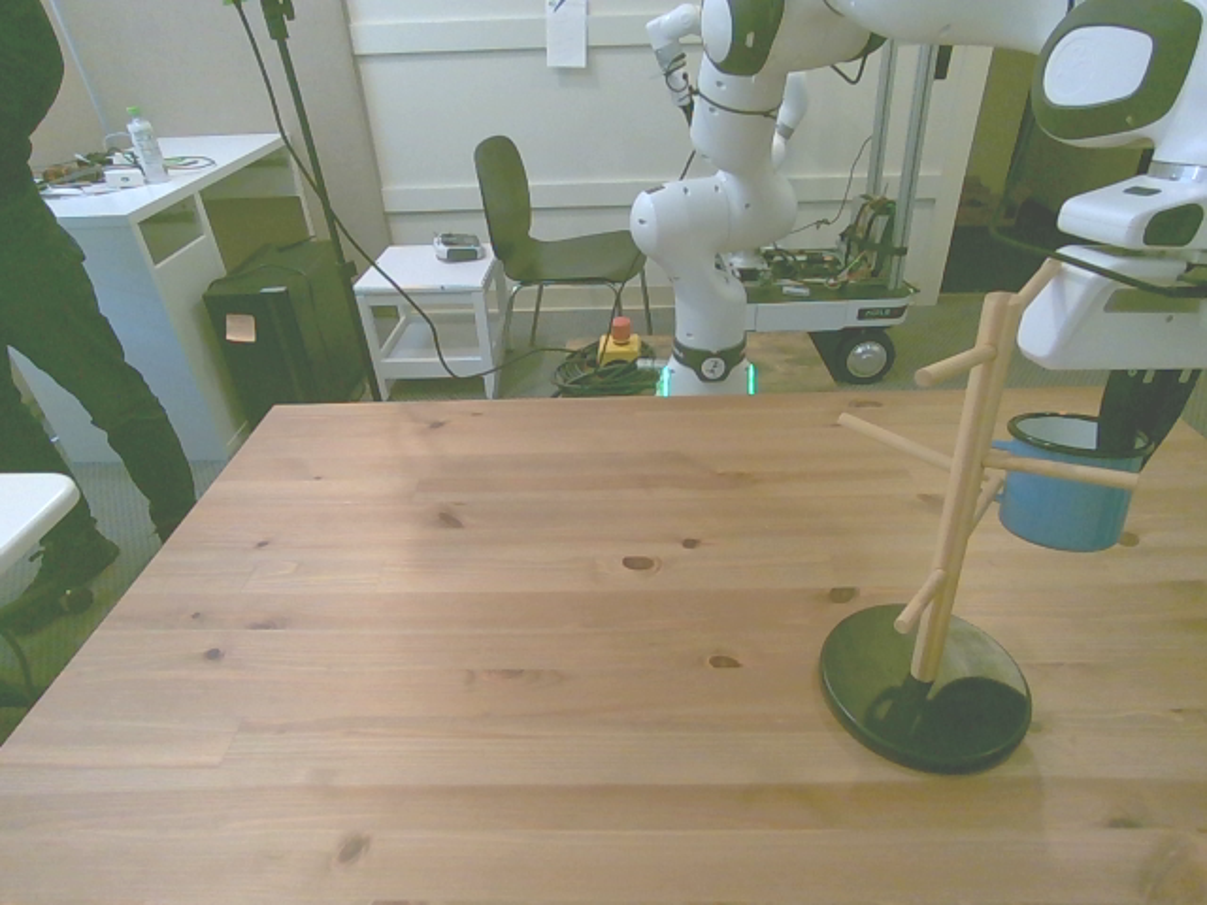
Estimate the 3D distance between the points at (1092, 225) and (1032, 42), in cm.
27.1
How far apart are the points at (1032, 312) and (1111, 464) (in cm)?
13.9
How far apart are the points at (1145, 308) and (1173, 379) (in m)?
0.070
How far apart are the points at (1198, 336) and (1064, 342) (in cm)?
9.3
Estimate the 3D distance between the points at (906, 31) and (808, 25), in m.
0.143
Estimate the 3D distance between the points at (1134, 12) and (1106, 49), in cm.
2.2
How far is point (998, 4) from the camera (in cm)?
60.5
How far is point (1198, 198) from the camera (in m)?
0.423
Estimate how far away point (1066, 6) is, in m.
0.586
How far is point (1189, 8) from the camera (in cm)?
42.3
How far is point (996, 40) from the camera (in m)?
0.626
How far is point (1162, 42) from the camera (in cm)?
42.8
